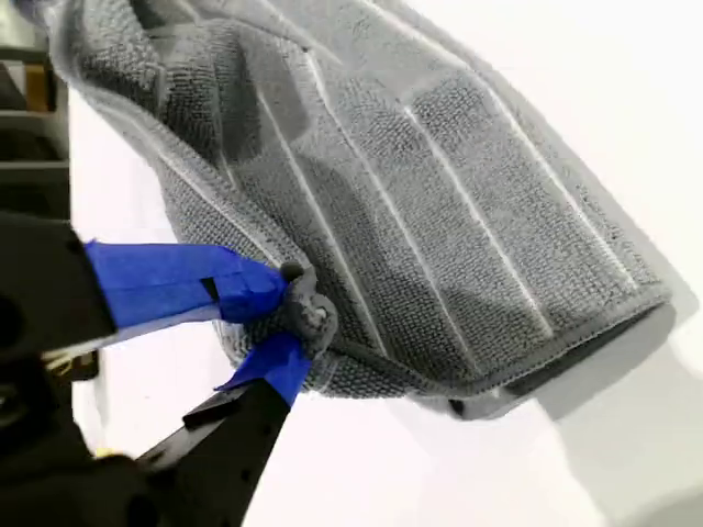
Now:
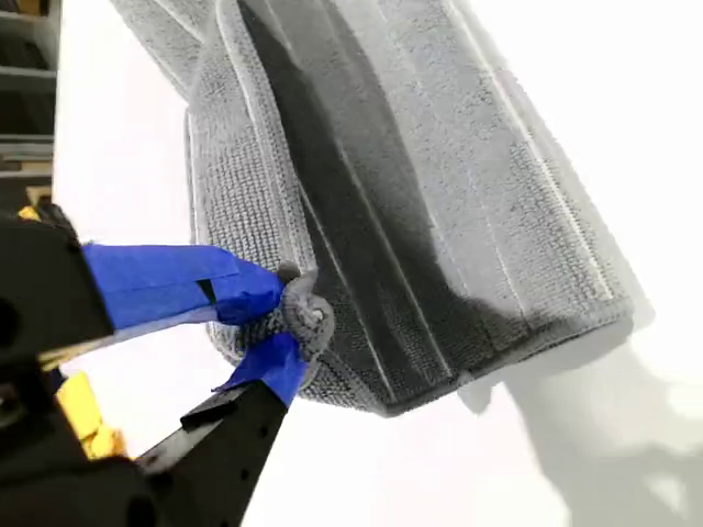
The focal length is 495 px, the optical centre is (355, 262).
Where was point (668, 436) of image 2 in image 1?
[592, 489]
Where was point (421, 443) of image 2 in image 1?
[397, 509]
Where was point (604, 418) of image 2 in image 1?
[541, 476]
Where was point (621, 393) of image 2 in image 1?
[551, 453]
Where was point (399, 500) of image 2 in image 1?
out of view
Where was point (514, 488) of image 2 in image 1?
out of view
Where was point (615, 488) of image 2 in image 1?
out of view
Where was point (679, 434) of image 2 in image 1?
[600, 487]
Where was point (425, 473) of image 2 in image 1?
out of view
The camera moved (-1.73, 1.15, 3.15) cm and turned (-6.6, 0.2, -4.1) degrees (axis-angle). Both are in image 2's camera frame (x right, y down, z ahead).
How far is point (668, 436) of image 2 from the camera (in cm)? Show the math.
Same point in image 1: (592, 489)
Lens distortion: small
With the camera's turn undone = (592, 489) rotated by (6.6, -0.2, 4.1) degrees = (565, 438)
Disparity in x = 565 - 668 = -103 px
Pixels from centre = 565 - 355 = 210 px
Depth = (focal length * move right - pixels from centre * move ahead) / disparity = (495 * (-1.73) - 210 * 3.15) / (-103) = (-856.35 - 661.5) / (-103) = -1517.85 / (-103) = 14.7 cm
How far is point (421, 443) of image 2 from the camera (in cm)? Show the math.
Same point in image 1: (397, 509)
Lens distortion: small
With the camera's turn undone = (397, 509) rotated by (6.6, -0.2, 4.1) degrees = (378, 444)
Disparity in x = 378 - 421 = -43 px
Pixels from centre = 378 - 355 = 23 px
Depth = (focal length * move right - pixels from centre * move ahead) / disparity = (495 * (-1.73) - 23 * 3.15) / (-43) = (-856.35 - 72.45) / (-43) = -928.8 / (-43) = 21.6 cm
